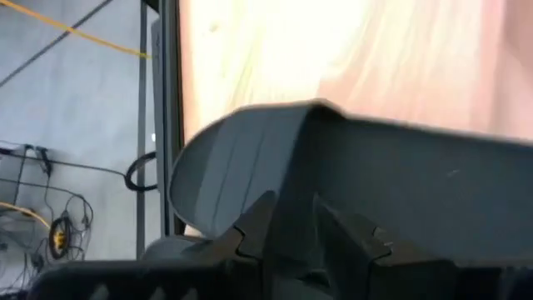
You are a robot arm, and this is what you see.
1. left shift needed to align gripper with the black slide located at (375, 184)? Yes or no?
no
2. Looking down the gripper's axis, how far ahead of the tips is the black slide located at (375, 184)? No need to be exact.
about 3 cm
